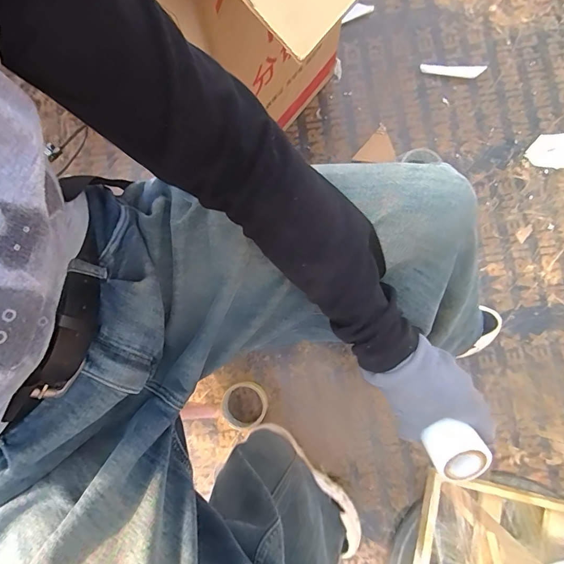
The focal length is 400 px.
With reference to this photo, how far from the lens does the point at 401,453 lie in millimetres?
764

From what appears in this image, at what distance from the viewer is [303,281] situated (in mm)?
351

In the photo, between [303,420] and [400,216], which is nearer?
[400,216]

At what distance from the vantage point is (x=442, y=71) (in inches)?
34.74

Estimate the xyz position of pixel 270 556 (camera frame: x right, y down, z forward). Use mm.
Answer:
(-12, 292, 419)

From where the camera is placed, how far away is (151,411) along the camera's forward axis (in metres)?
0.40

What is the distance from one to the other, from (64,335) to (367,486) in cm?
64.3

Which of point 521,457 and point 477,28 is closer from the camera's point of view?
point 521,457

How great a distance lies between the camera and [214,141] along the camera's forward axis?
275 millimetres

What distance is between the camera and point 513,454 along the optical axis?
759 millimetres

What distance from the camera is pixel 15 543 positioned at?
0.35m

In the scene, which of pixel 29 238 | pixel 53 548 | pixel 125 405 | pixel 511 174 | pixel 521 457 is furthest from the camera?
pixel 511 174

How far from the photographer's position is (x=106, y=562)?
33.5 centimetres

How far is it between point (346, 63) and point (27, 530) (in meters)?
0.98

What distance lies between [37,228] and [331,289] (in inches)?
8.41

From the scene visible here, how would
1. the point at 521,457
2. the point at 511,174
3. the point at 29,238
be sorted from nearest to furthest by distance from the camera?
the point at 29,238 < the point at 521,457 < the point at 511,174

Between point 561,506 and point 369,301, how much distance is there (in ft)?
2.17

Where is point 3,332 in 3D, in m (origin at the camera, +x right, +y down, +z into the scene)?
(-0.157, 0.029, 0.222)

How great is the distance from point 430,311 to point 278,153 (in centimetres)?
22.5

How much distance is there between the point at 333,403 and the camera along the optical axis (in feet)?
2.57

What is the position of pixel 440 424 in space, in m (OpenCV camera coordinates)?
(0.149, 0.135, 0.378)

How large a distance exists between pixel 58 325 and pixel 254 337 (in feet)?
0.64
